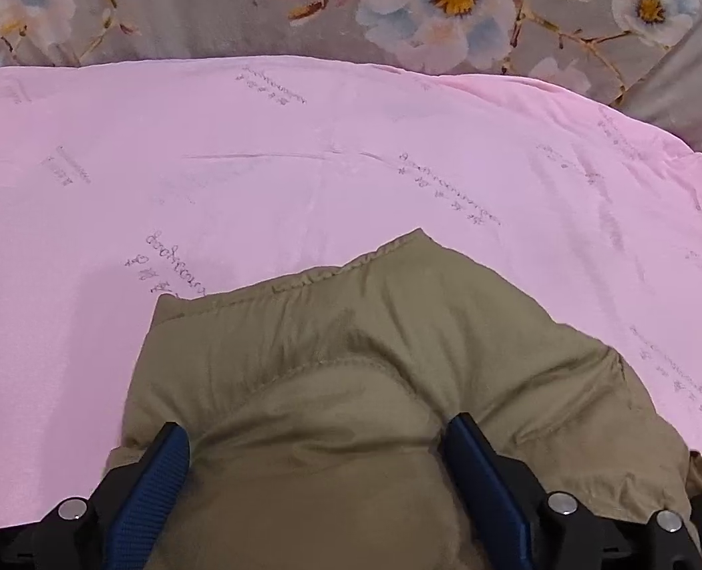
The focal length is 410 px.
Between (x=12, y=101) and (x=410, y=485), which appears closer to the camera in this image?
(x=410, y=485)

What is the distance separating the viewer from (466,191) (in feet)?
1.061

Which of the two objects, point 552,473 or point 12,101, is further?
point 12,101

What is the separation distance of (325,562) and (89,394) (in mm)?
135

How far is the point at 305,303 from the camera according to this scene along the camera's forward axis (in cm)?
12.6

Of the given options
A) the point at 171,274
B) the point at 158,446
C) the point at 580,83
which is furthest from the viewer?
the point at 580,83

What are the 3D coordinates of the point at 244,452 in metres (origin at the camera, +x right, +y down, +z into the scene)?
(-0.029, 0.047, 0.105)

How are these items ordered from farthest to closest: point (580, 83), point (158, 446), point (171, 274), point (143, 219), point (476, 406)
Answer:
point (580, 83) > point (143, 219) > point (171, 274) > point (476, 406) > point (158, 446)

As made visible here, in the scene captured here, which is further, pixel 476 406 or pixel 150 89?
pixel 150 89

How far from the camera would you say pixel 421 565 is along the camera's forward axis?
0.079 meters

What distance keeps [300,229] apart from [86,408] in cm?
17.2

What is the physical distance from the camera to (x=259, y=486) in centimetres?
9.6

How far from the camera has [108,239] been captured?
0.783 feet

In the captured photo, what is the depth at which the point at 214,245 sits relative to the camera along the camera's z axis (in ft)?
0.813

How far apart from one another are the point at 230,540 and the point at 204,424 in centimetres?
3.7

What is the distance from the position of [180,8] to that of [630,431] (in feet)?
2.013

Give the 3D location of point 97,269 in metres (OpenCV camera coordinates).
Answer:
(-0.154, -0.012, 0.217)

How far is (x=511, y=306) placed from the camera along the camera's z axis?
12.6 centimetres

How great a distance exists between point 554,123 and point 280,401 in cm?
55.1

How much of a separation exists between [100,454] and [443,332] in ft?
0.462

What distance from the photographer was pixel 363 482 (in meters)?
0.096

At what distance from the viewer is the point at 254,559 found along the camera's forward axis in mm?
80

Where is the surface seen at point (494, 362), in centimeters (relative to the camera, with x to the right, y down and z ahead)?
(4.4, 2.3, 11.7)
